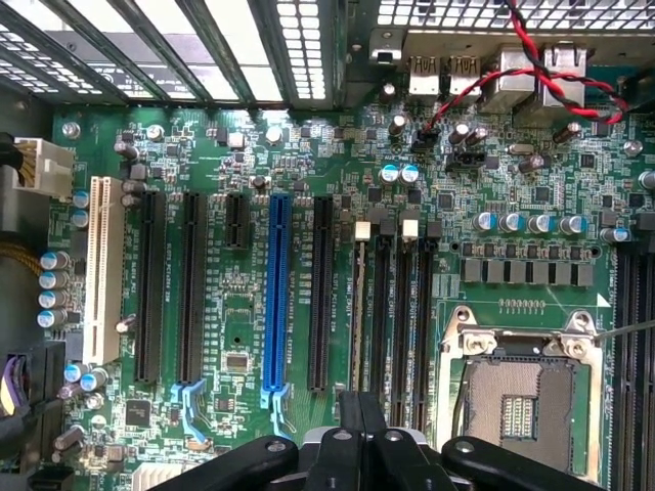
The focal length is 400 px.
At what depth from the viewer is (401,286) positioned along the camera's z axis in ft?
0.629

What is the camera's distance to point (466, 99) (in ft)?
0.607

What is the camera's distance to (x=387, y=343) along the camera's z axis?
19.2 centimetres

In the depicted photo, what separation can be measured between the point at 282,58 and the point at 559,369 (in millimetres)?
183

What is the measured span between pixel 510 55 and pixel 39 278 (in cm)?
23.8

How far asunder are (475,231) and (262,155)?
0.358 ft

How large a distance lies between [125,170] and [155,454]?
5.52 inches

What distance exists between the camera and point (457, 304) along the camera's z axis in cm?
19.2

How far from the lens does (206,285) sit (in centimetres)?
19.6

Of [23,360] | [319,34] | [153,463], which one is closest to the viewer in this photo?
[319,34]

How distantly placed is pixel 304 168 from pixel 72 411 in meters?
0.165

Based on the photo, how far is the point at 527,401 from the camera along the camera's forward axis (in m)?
0.190

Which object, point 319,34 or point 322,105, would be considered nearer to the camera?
point 319,34

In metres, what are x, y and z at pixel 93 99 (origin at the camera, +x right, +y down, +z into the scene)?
(-0.112, -0.072, 0.191)

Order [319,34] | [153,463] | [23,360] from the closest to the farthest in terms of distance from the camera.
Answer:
[319,34] < [23,360] < [153,463]

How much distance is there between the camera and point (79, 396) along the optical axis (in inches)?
7.69

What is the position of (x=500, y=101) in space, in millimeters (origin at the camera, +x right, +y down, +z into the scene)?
(77, -66, 178)

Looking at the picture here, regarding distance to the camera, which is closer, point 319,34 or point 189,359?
point 319,34

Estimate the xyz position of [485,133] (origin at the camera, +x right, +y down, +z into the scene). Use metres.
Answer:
(0.072, -0.053, 0.181)

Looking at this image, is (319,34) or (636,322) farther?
(636,322)

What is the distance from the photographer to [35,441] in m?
0.179

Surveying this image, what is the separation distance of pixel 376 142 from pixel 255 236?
0.074m

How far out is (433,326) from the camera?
193mm
